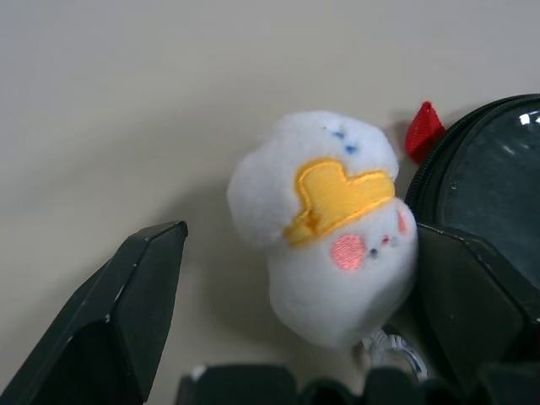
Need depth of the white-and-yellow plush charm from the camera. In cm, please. 8.1 cm
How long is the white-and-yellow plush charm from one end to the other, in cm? 6.2 cm
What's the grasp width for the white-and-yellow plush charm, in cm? 3.8 cm
